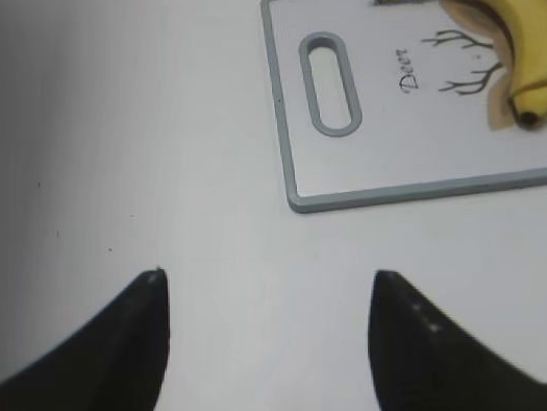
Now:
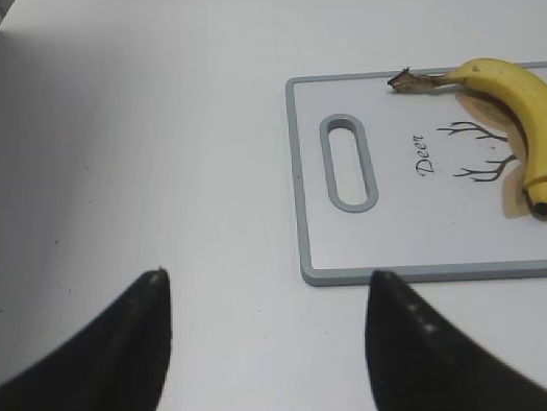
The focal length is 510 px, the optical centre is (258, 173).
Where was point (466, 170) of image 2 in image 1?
[451, 83]
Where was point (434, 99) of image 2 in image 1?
[418, 8]
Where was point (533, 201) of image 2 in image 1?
[519, 111]
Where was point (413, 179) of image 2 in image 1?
[397, 97]
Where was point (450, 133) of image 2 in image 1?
[435, 43]
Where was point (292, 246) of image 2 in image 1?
[277, 175]
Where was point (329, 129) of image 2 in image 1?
[309, 49]
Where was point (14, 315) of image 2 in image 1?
[5, 263]
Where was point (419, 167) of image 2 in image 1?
[403, 83]
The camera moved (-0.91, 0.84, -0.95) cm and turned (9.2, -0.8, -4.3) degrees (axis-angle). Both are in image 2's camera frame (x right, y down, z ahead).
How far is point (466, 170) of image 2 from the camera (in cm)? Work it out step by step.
Match in image 1: (451, 83)
Lens distortion: small
Corrected for the turn = (451, 83) rotated by (-9.2, 0.8, 4.3) degrees = (460, 180)
Parallax in y = 180 − 170 = 10 px
Pixels from centre = 180 − 173 = 7 px
Depth = (focal length × move down − pixels from centre × move ahead) / parallax = (510 × 0.84 − 7 × (-0.95)) / 10 = (428.4 − (-6.65)) / 10 = 435.05 / 10 = 43.5 cm
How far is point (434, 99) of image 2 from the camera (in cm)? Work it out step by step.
Match in image 1: (418, 8)
Lens distortion: small
Corrected for the turn = (418, 8) rotated by (-9.2, 0.8, 4.3) degrees = (429, 106)
Parallax in y = 106 − 99 = 7 px, too small to triangulate
Estimated depth ≈ 48.5 cm
